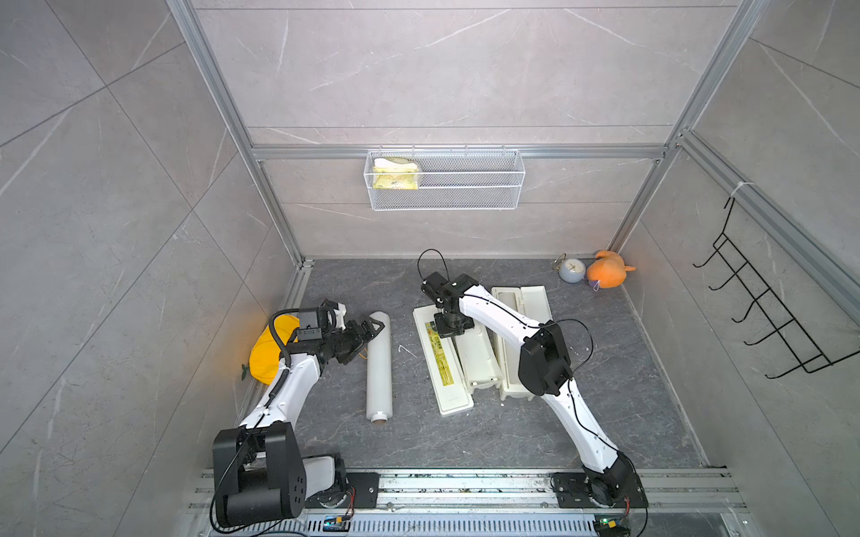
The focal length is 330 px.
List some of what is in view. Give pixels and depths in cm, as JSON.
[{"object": "yellow packet in basket", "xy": [389, 173], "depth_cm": 88.5}, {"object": "black wire hook rack", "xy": [811, 359], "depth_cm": 58.8}, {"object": "white wire mesh basket", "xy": [413, 179], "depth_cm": 88.4}, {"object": "orange plush toy", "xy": [608, 268], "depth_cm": 109.3}, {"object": "aluminium front rail", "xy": [402, 491], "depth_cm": 76.3}]
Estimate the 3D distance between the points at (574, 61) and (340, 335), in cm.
85.4
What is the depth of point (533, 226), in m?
1.155
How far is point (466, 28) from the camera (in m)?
0.719
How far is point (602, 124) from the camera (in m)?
0.892
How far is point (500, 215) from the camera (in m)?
1.123
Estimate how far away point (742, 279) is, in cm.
73.4
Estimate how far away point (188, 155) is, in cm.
73.1
